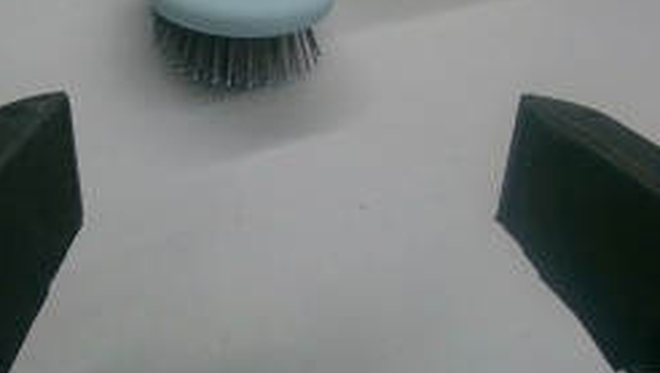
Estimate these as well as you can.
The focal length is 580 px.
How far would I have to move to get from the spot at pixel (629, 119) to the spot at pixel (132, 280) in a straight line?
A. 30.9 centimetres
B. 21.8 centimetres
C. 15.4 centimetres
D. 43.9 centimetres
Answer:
B
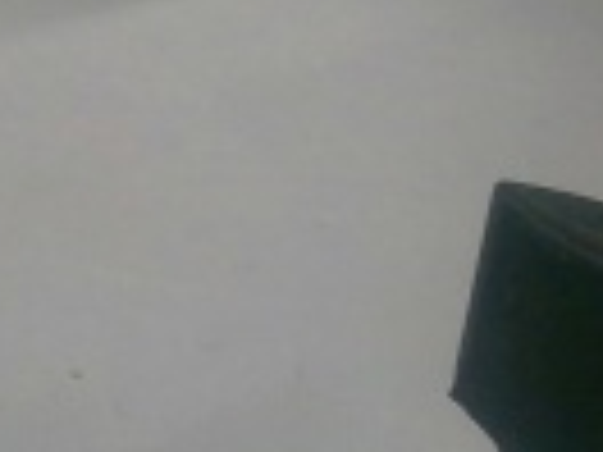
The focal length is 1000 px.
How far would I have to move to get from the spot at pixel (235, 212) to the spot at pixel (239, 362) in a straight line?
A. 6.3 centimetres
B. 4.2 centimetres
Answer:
B
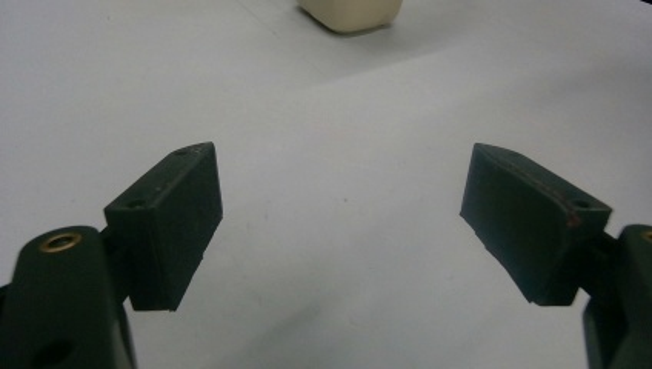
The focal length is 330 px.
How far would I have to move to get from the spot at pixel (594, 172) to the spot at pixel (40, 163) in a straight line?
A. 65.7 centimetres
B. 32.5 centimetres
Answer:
B
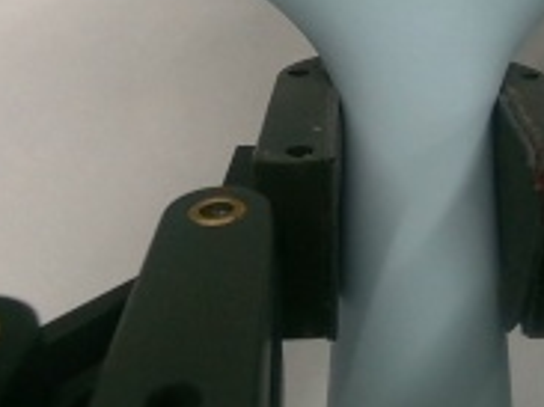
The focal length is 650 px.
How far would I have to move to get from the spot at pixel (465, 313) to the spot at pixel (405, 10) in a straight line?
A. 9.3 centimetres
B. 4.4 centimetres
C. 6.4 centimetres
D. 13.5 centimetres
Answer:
B
